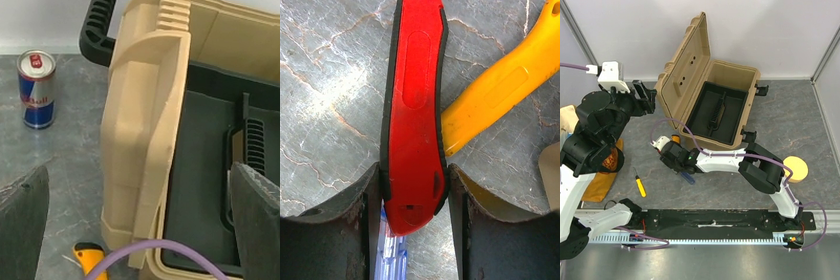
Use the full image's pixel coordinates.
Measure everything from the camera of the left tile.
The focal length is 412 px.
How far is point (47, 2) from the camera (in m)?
0.700
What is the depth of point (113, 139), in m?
0.232
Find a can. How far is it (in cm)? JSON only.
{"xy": [37, 89], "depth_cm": 57.5}
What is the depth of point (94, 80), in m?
0.740
